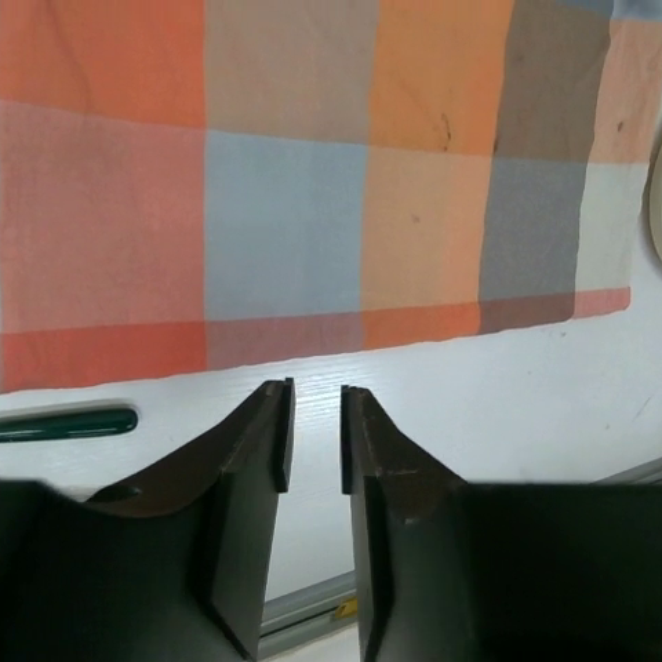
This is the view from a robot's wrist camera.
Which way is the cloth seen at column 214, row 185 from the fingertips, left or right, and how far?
left: 6.1 cm
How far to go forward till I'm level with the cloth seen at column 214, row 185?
16.7 cm
